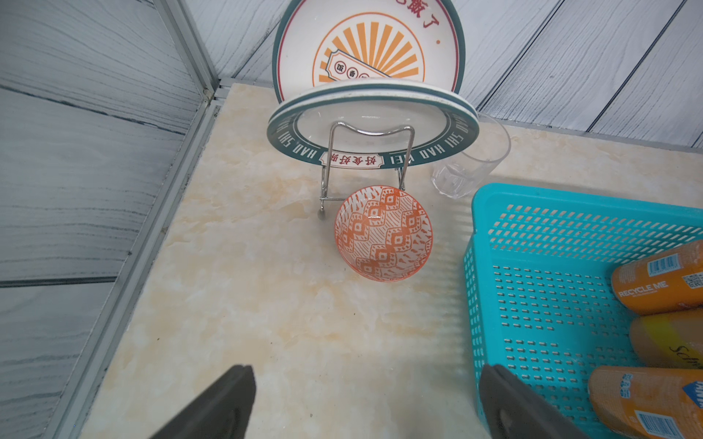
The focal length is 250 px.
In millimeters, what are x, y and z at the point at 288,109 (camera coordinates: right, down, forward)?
(-52, -84, 179)

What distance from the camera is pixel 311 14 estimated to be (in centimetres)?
21.5

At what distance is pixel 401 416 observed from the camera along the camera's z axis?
0.261 metres

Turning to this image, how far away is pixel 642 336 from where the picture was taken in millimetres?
298

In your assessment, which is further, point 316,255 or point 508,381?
point 316,255

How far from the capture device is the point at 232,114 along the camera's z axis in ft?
1.319

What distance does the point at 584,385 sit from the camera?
0.950 feet

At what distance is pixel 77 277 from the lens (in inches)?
11.02

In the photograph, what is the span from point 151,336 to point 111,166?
20.3 centimetres

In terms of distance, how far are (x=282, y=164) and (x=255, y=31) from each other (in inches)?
8.19

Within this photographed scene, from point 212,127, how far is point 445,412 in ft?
1.608

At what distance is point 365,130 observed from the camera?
0.808ft

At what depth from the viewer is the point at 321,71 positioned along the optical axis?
261 mm

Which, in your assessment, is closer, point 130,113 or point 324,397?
point 324,397

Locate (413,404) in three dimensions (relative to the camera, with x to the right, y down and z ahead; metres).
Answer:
(0.057, 0.175, 0.267)

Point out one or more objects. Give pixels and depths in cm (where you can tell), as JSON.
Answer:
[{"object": "wire dish rack", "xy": [330, 167]}, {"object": "bare table", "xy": [266, 304], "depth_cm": 29.2}]

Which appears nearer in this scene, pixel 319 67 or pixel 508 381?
pixel 508 381

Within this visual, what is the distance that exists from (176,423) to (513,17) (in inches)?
20.18
